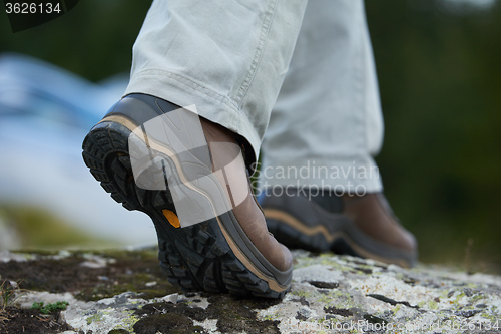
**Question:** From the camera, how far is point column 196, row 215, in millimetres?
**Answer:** 677 millimetres

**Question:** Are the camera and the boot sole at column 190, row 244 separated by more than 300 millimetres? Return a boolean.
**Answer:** true

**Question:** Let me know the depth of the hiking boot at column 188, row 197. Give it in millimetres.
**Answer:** 670 millimetres

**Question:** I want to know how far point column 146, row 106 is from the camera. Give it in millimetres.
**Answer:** 667 millimetres

